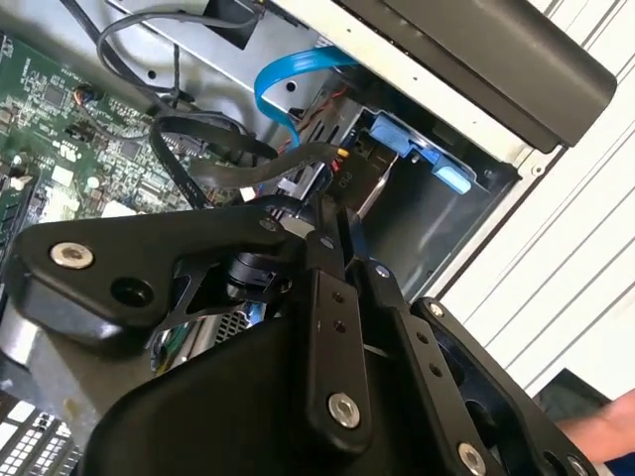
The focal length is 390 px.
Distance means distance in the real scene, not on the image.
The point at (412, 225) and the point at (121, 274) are 17.9 centimetres apart.
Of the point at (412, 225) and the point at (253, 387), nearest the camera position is the point at (253, 387).
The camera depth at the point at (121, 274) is 7.4 centimetres.
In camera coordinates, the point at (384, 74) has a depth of 13.8 centimetres.
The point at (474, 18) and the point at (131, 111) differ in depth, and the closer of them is the point at (474, 18).
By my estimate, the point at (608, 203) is 33.2 centimetres from the camera.
